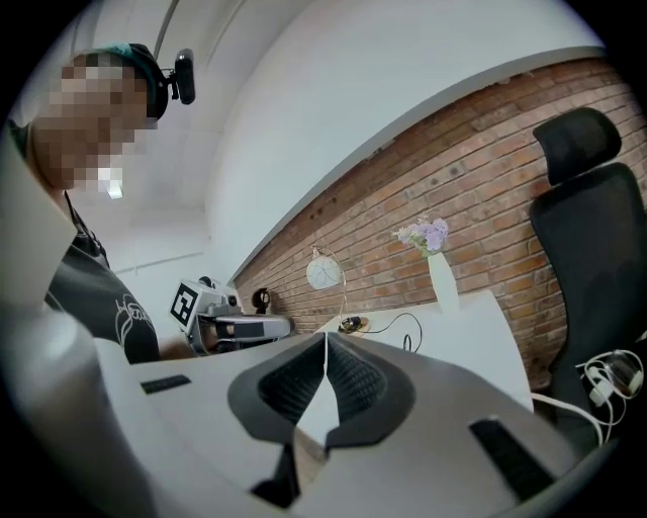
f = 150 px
(1) Which lies at a shorter distance from the camera: the spot at pixel <232, 255> or the spot at pixel <213, 351>?
Solution: Pretty sure it's the spot at pixel <213, 351>.
(2) At what distance from the camera does the spot at pixel <203, 259> appear? No need to be exact.
Solution: Close to 232 centimeters.
(3) I'd like the distance from the camera to the spot at pixel <213, 226>. No need to be exact.
Solution: Maybe 216 centimeters.
(4) dist the spot at pixel <213, 226> to the spot at pixel <213, 351>? No need to be exact.
Solution: About 268 centimeters.
(5) Distance from the spot at pixel <223, 266> to the spot at pixel <248, 191>? No need to be exact.
Solution: 153 centimeters or so.
(6) please estimate depth for the spot at pixel <301, 322>
No need to be exact.
Solution: The depth is 124 centimeters.
